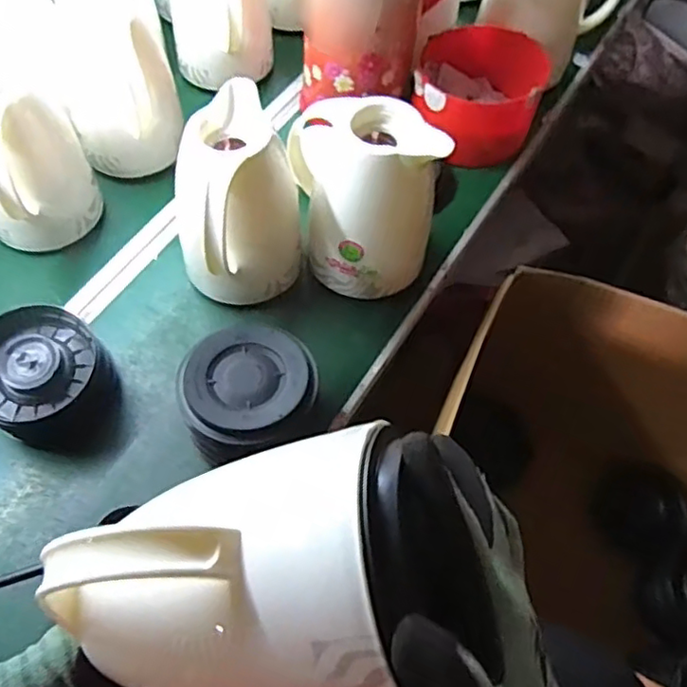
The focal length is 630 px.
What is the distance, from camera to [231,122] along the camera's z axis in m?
0.675

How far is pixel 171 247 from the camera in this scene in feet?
2.571

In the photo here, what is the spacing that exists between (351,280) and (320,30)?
1.113 ft

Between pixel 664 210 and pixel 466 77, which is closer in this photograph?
pixel 466 77

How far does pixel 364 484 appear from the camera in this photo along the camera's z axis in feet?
0.898

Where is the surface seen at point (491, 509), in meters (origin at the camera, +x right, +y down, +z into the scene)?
(0.077, 0.090, 0.335)

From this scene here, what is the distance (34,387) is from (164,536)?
0.401 m

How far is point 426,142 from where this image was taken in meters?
0.669

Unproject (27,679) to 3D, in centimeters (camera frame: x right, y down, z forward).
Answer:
(-17.5, 18.7, 31.8)

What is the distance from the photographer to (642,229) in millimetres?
1719

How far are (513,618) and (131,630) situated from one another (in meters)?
0.198

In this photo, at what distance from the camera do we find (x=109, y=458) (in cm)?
62.8

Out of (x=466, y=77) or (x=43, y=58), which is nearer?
(x=43, y=58)

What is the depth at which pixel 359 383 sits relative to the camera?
71.3 centimetres

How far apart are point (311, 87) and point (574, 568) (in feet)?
2.707

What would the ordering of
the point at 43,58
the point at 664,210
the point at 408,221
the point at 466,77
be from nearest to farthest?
1. the point at 408,221
2. the point at 43,58
3. the point at 466,77
4. the point at 664,210

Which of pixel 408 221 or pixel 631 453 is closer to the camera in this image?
pixel 408 221

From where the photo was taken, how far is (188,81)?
95.5 cm

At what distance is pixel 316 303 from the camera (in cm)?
76.3

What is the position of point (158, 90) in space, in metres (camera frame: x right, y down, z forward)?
(-0.234, -0.310, 0.806)

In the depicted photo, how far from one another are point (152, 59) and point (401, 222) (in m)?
0.372

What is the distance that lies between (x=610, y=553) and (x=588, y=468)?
0.140 metres

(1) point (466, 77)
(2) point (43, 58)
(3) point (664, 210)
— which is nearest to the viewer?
(2) point (43, 58)
